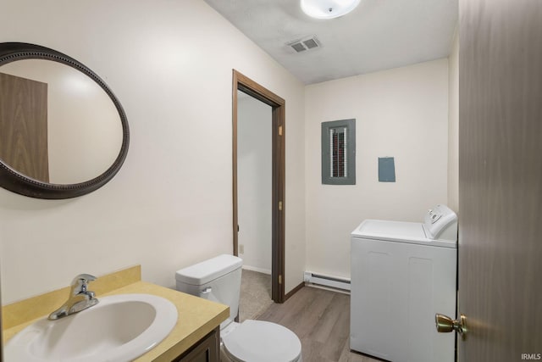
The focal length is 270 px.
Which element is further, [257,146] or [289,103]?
[257,146]

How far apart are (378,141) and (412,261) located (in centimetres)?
140

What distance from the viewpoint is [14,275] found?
95 centimetres

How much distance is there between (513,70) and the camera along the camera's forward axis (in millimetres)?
431

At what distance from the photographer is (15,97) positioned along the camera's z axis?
95 centimetres

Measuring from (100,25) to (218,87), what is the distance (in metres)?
0.78

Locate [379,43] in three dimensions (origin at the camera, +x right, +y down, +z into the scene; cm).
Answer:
(91, -115, 227)

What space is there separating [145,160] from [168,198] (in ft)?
0.81

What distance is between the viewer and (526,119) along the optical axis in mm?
394

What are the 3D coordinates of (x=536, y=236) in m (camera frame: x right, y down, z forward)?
(0.36, 0.08, 0.37)

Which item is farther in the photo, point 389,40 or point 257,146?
point 257,146

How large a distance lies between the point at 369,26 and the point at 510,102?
190 centimetres

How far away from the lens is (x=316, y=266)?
10.5 ft

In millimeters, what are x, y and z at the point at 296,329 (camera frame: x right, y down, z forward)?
(218, 1252, 2295)

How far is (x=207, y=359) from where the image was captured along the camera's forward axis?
1025 mm

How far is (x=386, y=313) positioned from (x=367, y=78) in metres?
2.26

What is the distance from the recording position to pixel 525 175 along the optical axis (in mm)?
395

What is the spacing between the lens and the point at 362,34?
6.95ft

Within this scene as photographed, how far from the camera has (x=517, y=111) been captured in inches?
16.6

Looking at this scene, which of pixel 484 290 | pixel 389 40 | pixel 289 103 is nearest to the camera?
pixel 484 290

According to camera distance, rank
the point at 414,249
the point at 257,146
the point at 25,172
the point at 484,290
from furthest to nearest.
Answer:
the point at 257,146 > the point at 414,249 > the point at 25,172 > the point at 484,290

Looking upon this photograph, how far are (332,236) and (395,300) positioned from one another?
1.23m

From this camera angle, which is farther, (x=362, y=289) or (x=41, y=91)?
(x=362, y=289)
